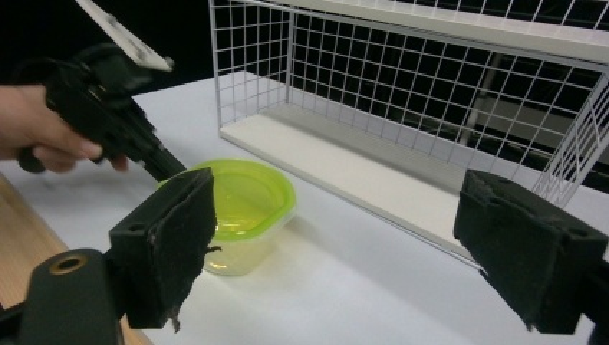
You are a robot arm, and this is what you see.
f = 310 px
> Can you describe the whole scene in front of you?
A light-coloured table holds a plastic container with a green rim or lid, and a white wire rack stands behind it. On the left, a person's hand is holding a black device that reaches towards the container. My own dark gripper fingers show at the lower left and on the right, and the background is dark.
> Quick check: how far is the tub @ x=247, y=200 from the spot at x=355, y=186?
5.2 inches or so.
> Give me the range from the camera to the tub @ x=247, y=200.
Roughly 12.0 inches from the viewpoint.
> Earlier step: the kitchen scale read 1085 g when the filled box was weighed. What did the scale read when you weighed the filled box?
1085 g
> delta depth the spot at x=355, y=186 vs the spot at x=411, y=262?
About 3.0 inches further away.
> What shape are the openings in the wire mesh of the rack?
The openings are roughly square, forming a regular grid.
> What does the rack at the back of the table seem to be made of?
It seems to be made of white metal wire with solid white boards as shelves.
